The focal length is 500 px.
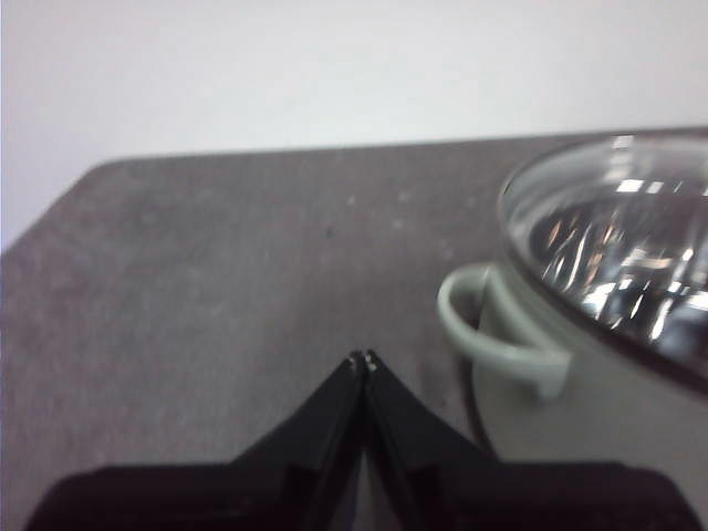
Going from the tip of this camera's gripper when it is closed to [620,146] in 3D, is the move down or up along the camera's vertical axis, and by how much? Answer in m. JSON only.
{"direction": "up", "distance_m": 0.100}

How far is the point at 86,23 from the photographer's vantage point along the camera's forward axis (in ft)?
2.210

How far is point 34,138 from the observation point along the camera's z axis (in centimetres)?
74.5

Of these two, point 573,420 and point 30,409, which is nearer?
point 573,420

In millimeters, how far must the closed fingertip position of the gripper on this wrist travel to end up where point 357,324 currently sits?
282

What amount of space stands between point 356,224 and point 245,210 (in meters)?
0.141

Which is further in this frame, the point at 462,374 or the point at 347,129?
the point at 347,129

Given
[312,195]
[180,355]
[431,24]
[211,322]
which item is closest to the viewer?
[180,355]

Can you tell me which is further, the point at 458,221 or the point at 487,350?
the point at 458,221

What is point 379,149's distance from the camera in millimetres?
759

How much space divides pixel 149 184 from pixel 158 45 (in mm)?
192

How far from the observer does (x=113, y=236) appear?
557 mm

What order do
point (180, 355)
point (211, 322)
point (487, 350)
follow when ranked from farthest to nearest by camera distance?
1. point (211, 322)
2. point (180, 355)
3. point (487, 350)

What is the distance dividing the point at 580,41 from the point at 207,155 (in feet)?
1.847

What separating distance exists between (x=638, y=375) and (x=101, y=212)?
60.5 centimetres

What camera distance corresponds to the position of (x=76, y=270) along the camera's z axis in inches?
19.64

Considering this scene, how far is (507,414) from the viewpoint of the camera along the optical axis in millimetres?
253

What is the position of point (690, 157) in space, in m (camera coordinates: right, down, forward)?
(0.202, -0.067, 0.310)

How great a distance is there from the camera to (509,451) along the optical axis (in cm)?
25.9

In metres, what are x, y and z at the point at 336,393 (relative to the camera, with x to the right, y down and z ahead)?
(-0.005, 0.026, 0.104)

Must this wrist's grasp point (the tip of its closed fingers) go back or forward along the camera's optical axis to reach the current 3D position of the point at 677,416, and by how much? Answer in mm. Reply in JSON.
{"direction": "forward", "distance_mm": 37}

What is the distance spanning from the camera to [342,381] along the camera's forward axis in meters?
0.110

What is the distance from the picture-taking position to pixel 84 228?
0.575 meters

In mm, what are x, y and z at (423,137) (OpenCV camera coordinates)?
(94, -199, 779)

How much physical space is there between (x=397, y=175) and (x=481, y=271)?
436 mm

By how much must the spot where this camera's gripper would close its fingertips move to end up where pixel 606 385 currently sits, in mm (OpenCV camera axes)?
(91, 18, 56)

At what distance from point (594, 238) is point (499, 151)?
17.46 inches
